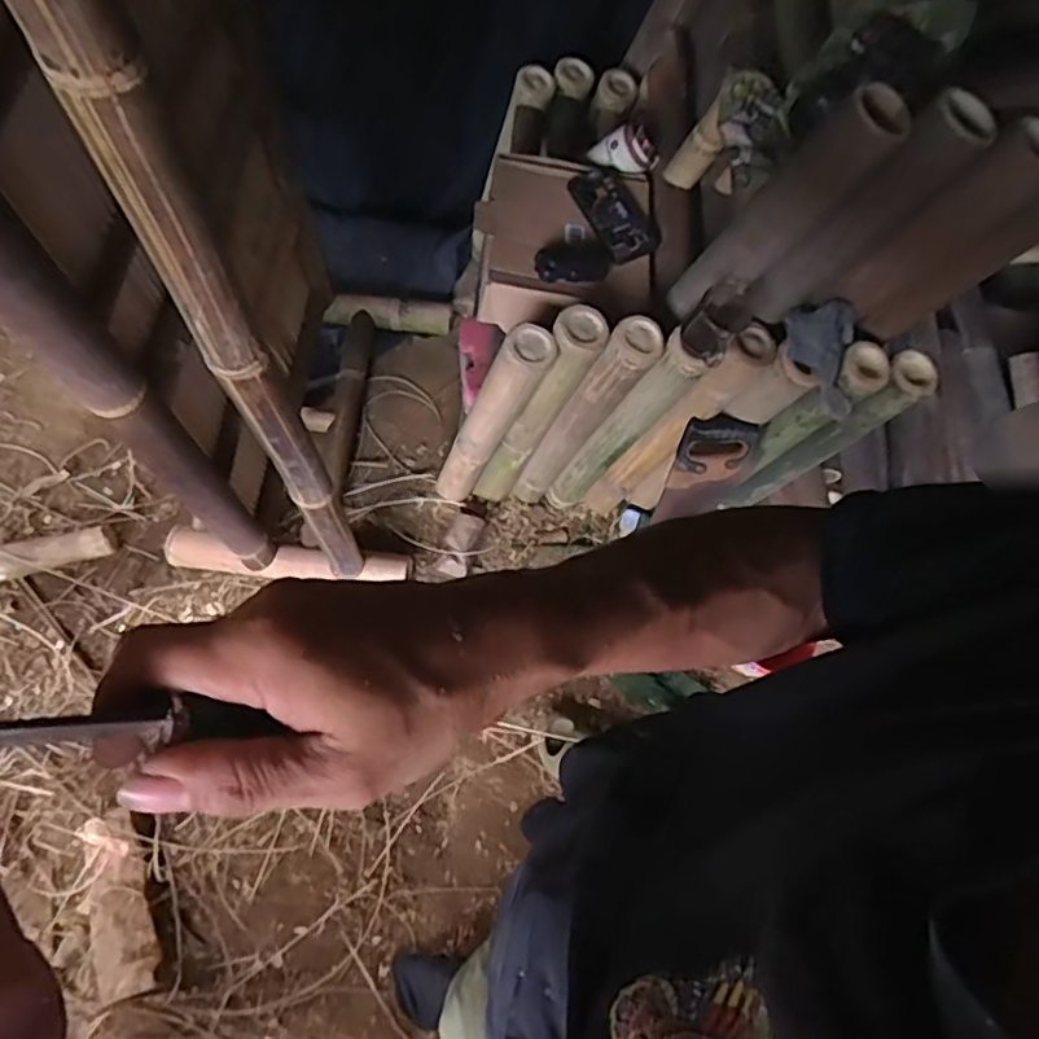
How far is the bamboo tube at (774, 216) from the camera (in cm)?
92.0
